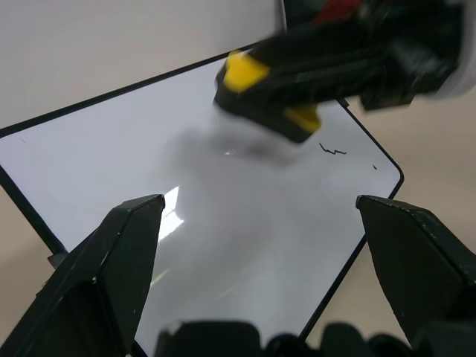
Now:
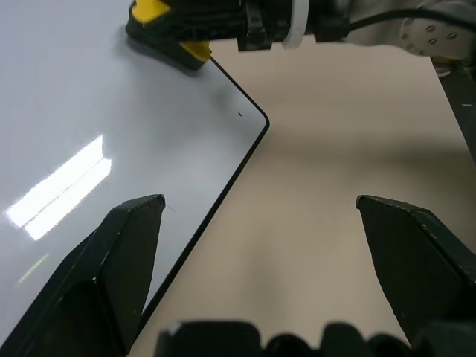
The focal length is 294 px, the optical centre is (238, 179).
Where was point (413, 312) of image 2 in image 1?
on the gripper
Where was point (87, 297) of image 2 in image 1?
on the gripper
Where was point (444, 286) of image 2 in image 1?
on the gripper
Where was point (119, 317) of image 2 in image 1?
on the gripper
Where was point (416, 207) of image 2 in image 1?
on the gripper
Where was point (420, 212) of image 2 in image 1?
on the gripper
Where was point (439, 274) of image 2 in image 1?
on the gripper
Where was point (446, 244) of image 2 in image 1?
on the gripper
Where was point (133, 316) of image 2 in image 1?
on the gripper
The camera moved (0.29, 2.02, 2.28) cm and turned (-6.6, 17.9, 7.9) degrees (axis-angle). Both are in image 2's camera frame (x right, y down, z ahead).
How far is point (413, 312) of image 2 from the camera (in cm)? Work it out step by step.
In image 1: it moves with the camera, so can't triangulate
Estimated depth ≈ 7.2 cm
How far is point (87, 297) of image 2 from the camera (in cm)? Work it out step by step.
In image 1: it moves with the camera, so can't triangulate
Estimated depth ≈ 6.0 cm
